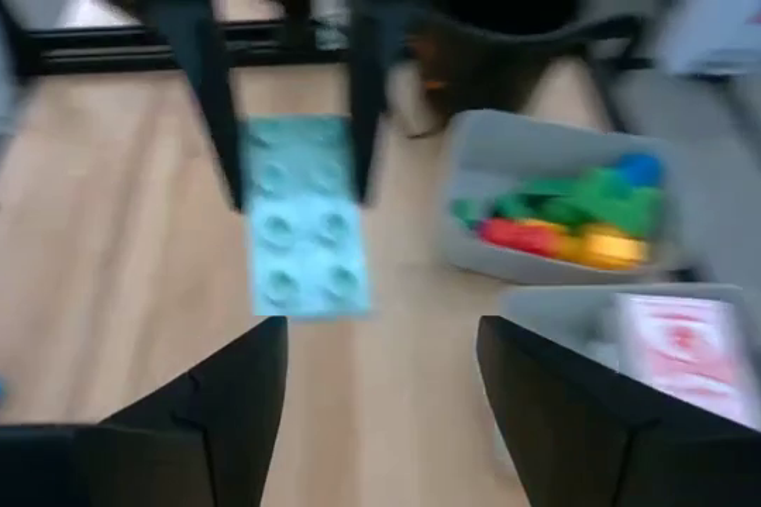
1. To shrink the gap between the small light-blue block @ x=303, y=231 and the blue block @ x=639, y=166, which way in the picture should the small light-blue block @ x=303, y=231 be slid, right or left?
Right.
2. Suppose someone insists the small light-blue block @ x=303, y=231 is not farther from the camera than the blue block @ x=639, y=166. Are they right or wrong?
Right.
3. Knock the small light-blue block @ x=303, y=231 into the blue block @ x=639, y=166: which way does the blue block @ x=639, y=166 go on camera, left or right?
Right.
